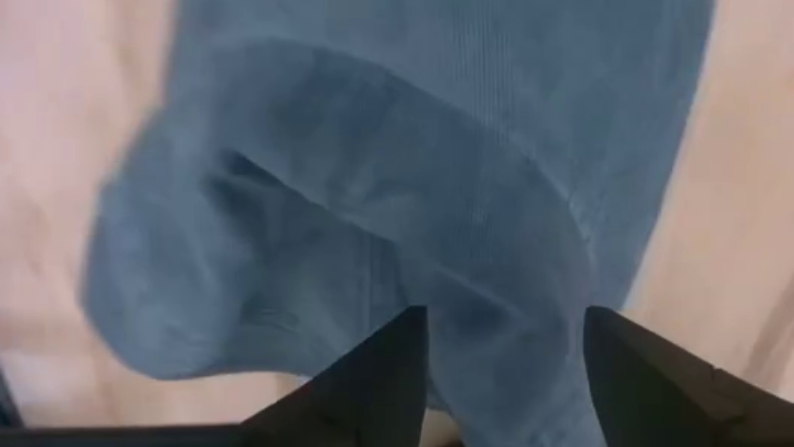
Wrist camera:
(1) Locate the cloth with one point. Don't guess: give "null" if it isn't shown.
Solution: (500, 309)
